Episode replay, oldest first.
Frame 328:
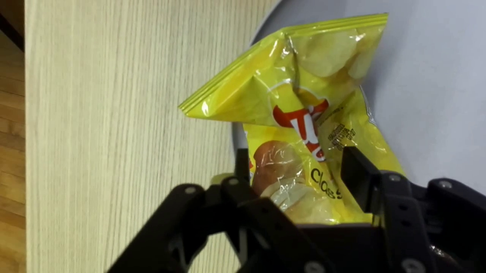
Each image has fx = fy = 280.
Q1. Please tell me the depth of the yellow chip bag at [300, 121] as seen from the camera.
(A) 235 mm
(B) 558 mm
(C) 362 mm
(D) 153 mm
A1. D

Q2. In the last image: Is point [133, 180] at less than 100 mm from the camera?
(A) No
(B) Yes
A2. A

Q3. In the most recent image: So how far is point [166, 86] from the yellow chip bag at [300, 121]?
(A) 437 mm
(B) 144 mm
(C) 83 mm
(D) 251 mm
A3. B

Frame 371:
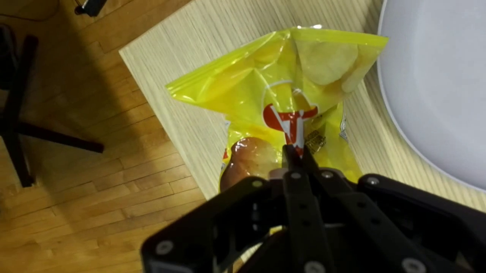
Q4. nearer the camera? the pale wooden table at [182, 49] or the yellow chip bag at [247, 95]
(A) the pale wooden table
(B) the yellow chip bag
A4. B

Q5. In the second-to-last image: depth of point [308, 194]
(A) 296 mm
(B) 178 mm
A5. B

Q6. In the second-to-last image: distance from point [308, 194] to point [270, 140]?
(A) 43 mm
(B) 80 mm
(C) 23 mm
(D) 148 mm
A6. A

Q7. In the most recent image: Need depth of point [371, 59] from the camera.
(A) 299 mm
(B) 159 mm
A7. B

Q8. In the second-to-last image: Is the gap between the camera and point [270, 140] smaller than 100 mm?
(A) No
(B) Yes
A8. A

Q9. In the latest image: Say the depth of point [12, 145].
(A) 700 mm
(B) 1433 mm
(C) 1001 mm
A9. B

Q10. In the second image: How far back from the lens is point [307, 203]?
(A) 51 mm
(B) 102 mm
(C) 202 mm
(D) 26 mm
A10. B

